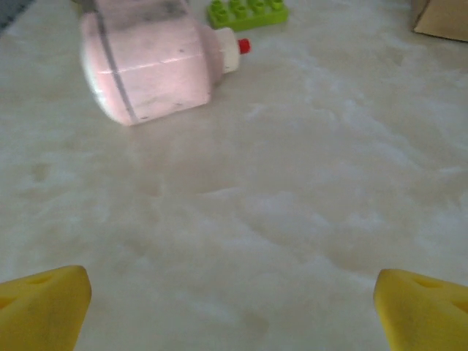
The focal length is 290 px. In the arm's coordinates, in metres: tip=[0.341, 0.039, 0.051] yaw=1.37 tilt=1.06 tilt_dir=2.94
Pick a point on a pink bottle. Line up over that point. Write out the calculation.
Pink bottle: at (154, 61)
Going straight down, the gripper lands at: (230, 306)
Error right in the picture ≈ -0.040 m
Error up in the picture ≈ 0.105 m
Picture right, in the arm's axes = (cos(yaw), sin(yaw)) = (cos(1.37), sin(1.37)) = (0.199, 0.980)
Picture up, in the arm's axes = (-sin(yaw), cos(yaw)) = (-0.980, 0.199)
Move = error right × picture right + error up × picture up = -0.040 × (0.199, 0.980) + 0.105 × (-0.980, 0.199) = (-0.111, -0.018) m
Goal = tip + move = (0.341, 0.039) + (-0.111, -0.018) = (0.230, 0.021) m
Distance to move = √((-0.111)² + (-0.018)²) = 0.112 m
Lined up already (within 0.02 m)? 0.112 ≥ 0.02, so no
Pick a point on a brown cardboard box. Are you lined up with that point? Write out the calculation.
Brown cardboard box: at (442, 17)
Going straight down, the gripper lands at: (230, 306)
Error right in the picture ≈ 0.157 m
Error up in the picture ≈ 0.197 m
Picture right, in the arm's axes = (cos(yaw), sin(yaw)) = (cos(1.37), sin(1.37)) = (0.199, 0.980)
Picture up, in the arm's axes = (-sin(yaw), cos(yaw)) = (-0.980, 0.199)
Move = error right × picture right + error up × picture up = 0.157 × (0.199, 0.980) + 0.197 × (-0.980, 0.199) = (-0.162, 0.193) m
Goal = tip + move = (0.341, 0.039) + (-0.162, 0.193) = (0.179, 0.232) m
Distance to move = √((-0.162)² + 0.193²) = 0.252 m
Lined up (within 0.02 m)? 0.252 ≥ 0.02, so no
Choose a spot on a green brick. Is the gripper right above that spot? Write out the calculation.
Green brick: at (248, 12)
Going straight down, the gripper lands at: (230, 306)
Error right in the picture ≈ 0.012 m
Error up in the picture ≈ 0.226 m
Picture right, in the arm's axes = (cos(yaw), sin(yaw)) = (cos(1.37), sin(1.37)) = (0.199, 0.980)
Picture up, in the arm's axes = (-sin(yaw), cos(yaw)) = (-0.980, 0.199)
Move = error right × picture right + error up × picture up = 0.012 × (0.199, 0.980) + 0.226 × (-0.980, 0.199) = (-0.219, 0.057) m
Goal = tip + move = (0.341, 0.039) + (-0.219, 0.057) = (0.122, 0.096) m
Distance to move = √((-0.219)² + 0.057²) = 0.226 m
Lined up (within 0.02 m)? 0.226 ≥ 0.02, so no
